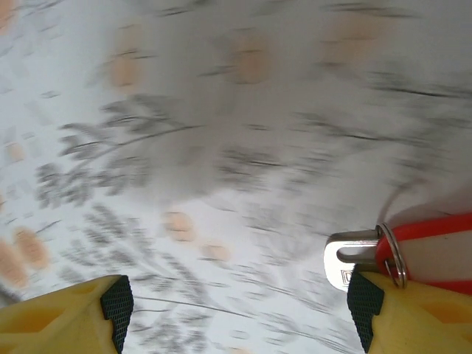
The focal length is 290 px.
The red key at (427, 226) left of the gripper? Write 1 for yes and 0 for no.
0
